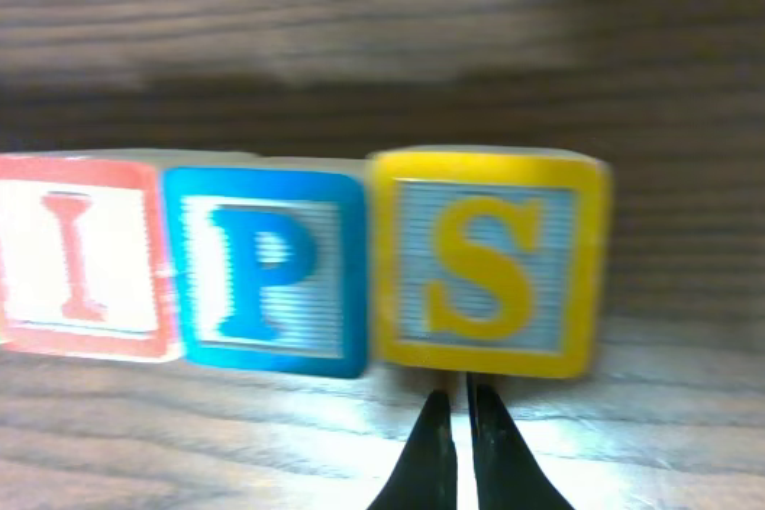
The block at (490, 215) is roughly 3 centimeters across.
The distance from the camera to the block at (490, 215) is 6 centimeters.
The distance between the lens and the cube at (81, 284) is 7 centimeters.
